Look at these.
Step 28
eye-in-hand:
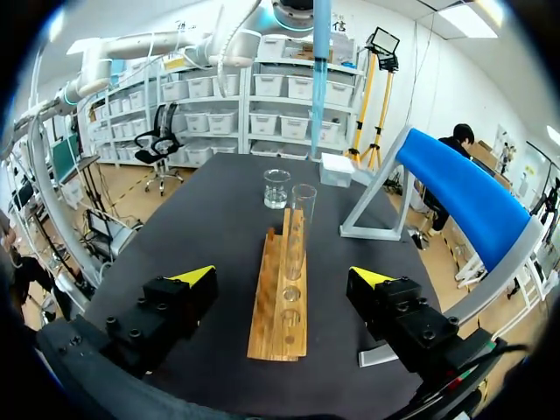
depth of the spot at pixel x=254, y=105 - 1.92m
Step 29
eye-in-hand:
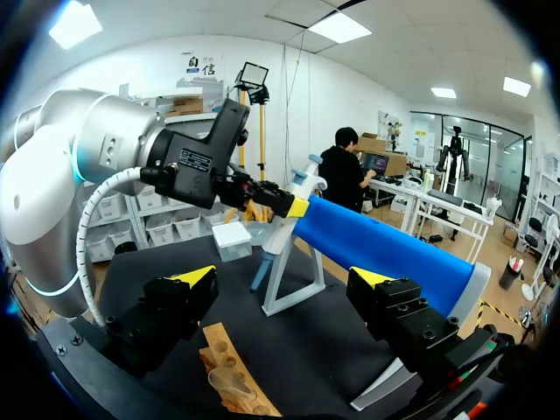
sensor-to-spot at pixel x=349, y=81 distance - 2.79m
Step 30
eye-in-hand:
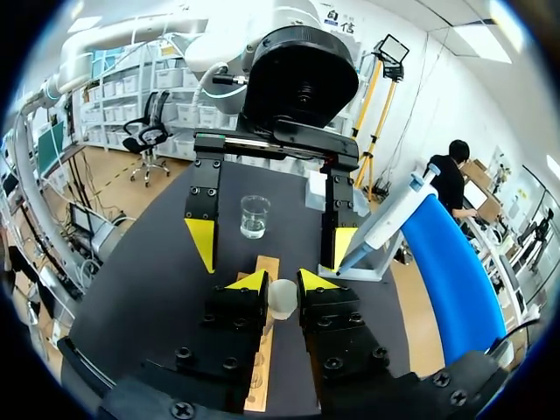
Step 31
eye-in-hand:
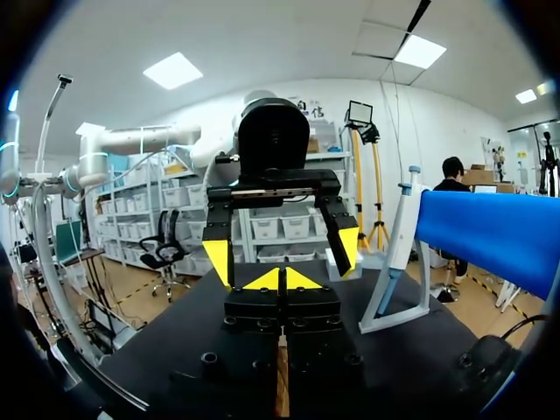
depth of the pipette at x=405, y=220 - 0.21m
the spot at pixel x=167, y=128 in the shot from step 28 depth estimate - 1.54m
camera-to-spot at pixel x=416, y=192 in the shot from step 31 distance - 0.20m
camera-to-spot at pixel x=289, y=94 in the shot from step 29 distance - 2.33m
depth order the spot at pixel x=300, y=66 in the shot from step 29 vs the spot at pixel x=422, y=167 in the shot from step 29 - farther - the spot at pixel x=422, y=167 in the shot from step 29
